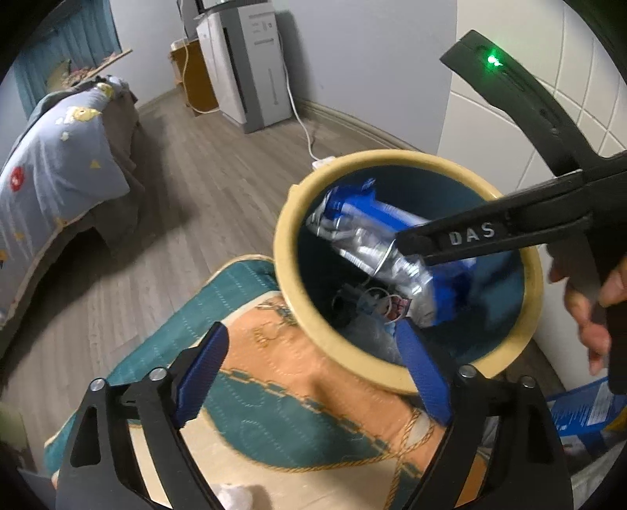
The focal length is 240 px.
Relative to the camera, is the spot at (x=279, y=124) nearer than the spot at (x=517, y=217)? No
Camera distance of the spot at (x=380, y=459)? ~115 mm
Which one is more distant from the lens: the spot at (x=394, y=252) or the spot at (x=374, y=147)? The spot at (x=374, y=147)
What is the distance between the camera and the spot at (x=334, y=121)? ~801 mm
